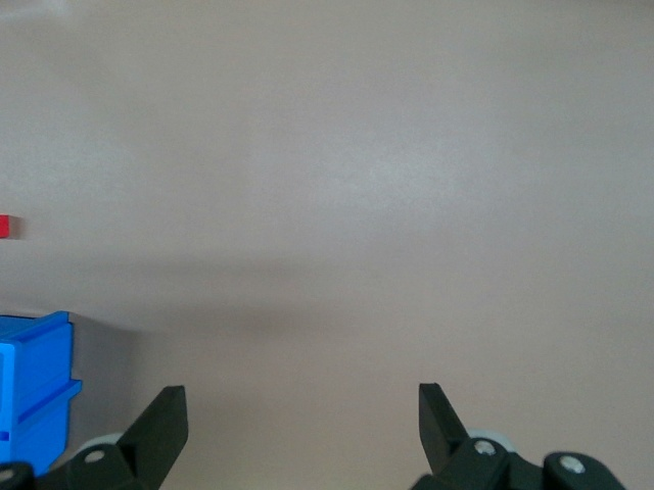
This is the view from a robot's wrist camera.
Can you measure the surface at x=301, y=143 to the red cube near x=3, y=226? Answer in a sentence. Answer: A string stretched from the surface at x=301, y=143 to the red cube near x=3, y=226 would measure 495 millimetres.
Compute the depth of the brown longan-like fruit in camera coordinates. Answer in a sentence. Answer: No brown longan-like fruit in view, so I can't say.
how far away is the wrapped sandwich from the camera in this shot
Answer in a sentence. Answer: I can't find the wrapped sandwich in this picture.
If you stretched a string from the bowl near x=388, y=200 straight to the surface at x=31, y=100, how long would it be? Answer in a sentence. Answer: There isn't a bowl in this view.
